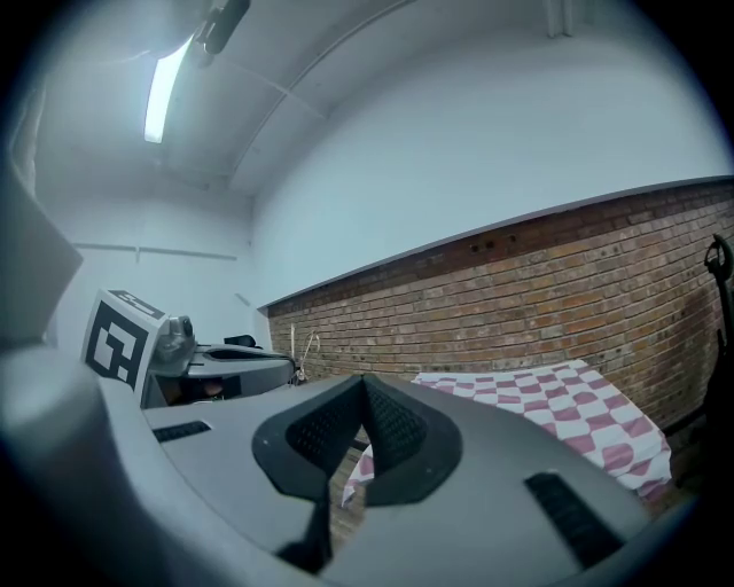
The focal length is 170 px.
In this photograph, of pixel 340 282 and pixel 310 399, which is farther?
pixel 340 282

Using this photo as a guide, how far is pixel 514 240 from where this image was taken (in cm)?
65.9

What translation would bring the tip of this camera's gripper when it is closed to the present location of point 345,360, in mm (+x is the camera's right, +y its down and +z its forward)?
(-161, 470, 1161)

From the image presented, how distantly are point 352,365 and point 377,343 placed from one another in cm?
30.1

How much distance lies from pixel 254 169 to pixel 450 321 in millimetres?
2771

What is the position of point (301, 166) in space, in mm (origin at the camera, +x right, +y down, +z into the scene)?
(-673, -1268, 1468)

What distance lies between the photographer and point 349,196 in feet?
3.533

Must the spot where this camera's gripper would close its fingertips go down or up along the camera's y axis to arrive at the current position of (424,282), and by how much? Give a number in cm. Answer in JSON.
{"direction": "up", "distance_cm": 10.6}

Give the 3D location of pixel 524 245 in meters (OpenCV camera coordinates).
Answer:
(0.730, -0.216, 0.631)

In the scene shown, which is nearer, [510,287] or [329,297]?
[510,287]

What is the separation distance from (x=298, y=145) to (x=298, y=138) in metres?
0.080

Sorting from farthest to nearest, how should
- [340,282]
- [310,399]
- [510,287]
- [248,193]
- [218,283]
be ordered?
[248,193]
[218,283]
[340,282]
[510,287]
[310,399]

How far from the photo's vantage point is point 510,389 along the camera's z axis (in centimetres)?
51.4

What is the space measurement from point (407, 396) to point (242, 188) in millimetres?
3143

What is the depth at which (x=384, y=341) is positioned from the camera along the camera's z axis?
3.515 ft

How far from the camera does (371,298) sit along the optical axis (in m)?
1.137

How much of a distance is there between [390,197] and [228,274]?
2200 mm

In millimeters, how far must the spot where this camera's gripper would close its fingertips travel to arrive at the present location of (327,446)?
47

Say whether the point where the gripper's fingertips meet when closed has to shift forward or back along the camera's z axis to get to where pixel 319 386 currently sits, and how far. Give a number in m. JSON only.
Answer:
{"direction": "back", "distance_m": 0.019}

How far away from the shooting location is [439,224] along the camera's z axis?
747mm

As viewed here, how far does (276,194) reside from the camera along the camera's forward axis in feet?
5.748

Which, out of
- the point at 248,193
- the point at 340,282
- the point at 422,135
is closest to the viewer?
the point at 422,135

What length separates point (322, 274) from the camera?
1.214 meters

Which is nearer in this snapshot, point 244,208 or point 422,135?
point 422,135

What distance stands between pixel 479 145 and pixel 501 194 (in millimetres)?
295

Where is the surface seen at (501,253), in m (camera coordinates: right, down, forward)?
(0.638, -0.182, 0.698)

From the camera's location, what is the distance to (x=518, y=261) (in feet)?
2.135
